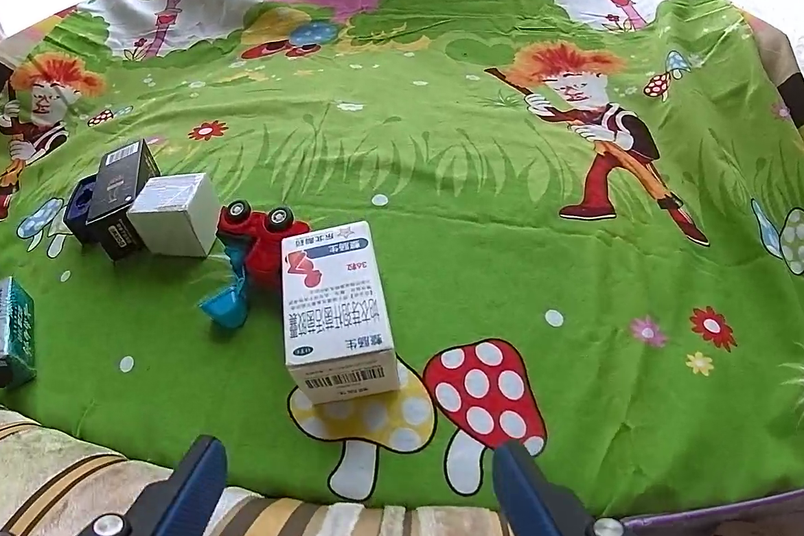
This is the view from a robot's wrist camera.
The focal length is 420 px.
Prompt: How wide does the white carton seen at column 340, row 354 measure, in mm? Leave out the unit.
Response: 40

